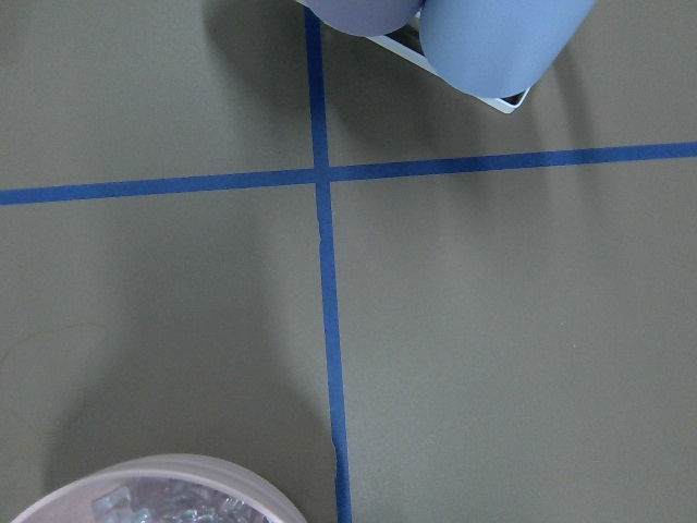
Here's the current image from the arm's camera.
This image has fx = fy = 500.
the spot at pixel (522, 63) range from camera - 0.245 m
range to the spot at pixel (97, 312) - 0.341 m
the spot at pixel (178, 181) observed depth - 0.339 m
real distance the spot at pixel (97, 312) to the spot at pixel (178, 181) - 0.104 m
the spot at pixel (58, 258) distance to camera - 0.340 m
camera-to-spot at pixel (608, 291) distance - 0.339 m
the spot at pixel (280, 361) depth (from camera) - 0.341 m
